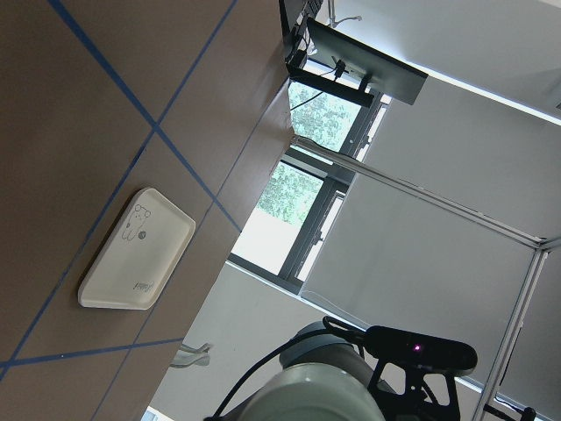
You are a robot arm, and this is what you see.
1. how far away is the point at x=49, y=188 from the camera in this shot
Somewhere near 49.4 cm.
2. What's the straight distance from the point at x=336, y=253 over to the point at x=49, y=188?
Roughly 220.0 cm in a straight line.
3. How far would I have to move to get from the point at x=47, y=178 to the point at x=159, y=200 in a straight line?
Straight line: 27.7 cm.
4. How far does the point at x=138, y=388 lie from the point of view of this shot?
The point at x=138, y=388 sits about 112.4 cm away.
5. Now find how far the point at x=157, y=257 is from the point at x=138, y=388.
Somewhere around 48.8 cm.
6. Report the depth value at the point at x=159, y=200.
It's about 75.7 cm away.
7. Compared with the point at x=47, y=178, is the point at x=157, y=257 closer to the camera? (yes/no)
no
8. What's the camera's distance to the point at x=237, y=181?
Depth: 113.0 cm.
